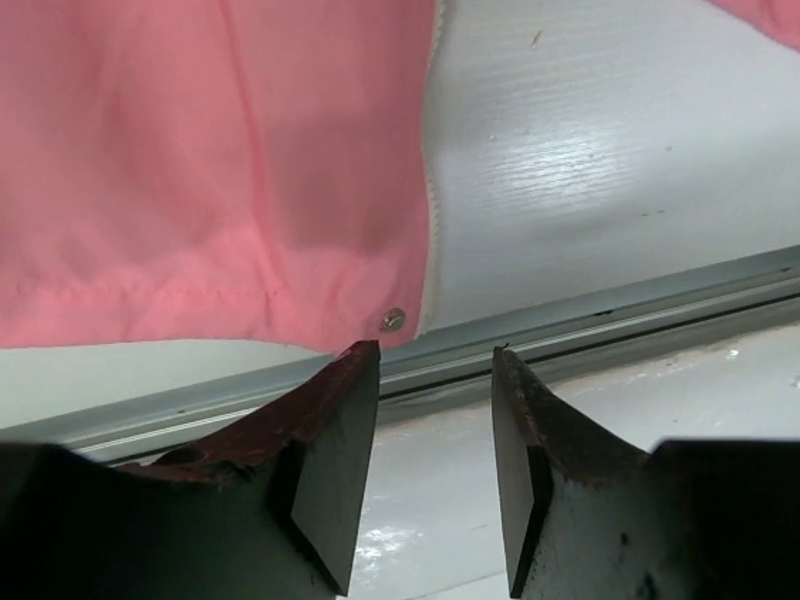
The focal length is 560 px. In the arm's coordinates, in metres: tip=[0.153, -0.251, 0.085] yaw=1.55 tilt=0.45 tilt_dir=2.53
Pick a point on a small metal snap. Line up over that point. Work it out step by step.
Small metal snap: at (392, 319)
Spot straight below the gripper: (393, 256)
Error right in the picture ≈ -0.002 m
Error up in the picture ≈ -0.026 m
Picture right, in the arm's axes = (cos(yaw), sin(yaw)) = (cos(1.55), sin(1.55)) = (0.021, 1.000)
Picture up, in the arm's axes = (-sin(yaw), cos(yaw)) = (-1.000, 0.021)
Move = error right × picture right + error up × picture up = -0.002 × (0.021, 1.000) + (-0.026) × (-1.000, 0.021) = (0.026, -0.003) m
Goal = tip + move = (0.153, -0.251) + (0.026, -0.003) = (0.179, -0.254) m
Distance to move = √(0.026² + (-0.003)²) = 0.026 m
Already lined up (within 0.02 m)? 0.026 ≥ 0.02, so no
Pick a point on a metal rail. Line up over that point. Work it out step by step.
Metal rail: at (682, 299)
Spot straight below the gripper: (393, 256)
Error right in the picture ≈ 0.138 m
Error up in the picture ≈ -0.044 m
Picture right, in the arm's axes = (cos(yaw), sin(yaw)) = (cos(1.55), sin(1.55)) = (0.021, 1.000)
Picture up, in the arm's axes = (-sin(yaw), cos(yaw)) = (-1.000, 0.021)
Move = error right × picture right + error up × picture up = 0.138 × (0.021, 1.000) + (-0.044) × (-1.000, 0.021) = (0.047, 0.137) m
Goal = tip + move = (0.153, -0.251) + (0.047, 0.137) = (0.200, -0.114) m
Distance to move = √(0.047² + 0.137²) = 0.145 m
Already lined up (within 0.02 m)? 0.145 ≥ 0.02, so no
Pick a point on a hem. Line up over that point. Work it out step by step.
Hem: at (215, 316)
Spot straight below the gripper: (393, 256)
Error right in the picture ≈ -0.065 m
Error up in the picture ≈ -0.014 m
Picture right, in the arm's axes = (cos(yaw), sin(yaw)) = (cos(1.55), sin(1.55)) = (0.021, 1.000)
Picture up, in the arm's axes = (-sin(yaw), cos(yaw)) = (-1.000, 0.021)
Move = error right × picture right + error up × picture up = -0.065 × (0.021, 1.000) + (-0.014) × (-1.000, 0.021) = (0.013, -0.065) m
Goal = tip + move = (0.153, -0.251) + (0.013, -0.065) = (0.166, -0.316) m
Distance to move = √(0.013² + (-0.065)²) = 0.066 m
Already lined up (within 0.02 m)? 0.066 ≥ 0.02, so no
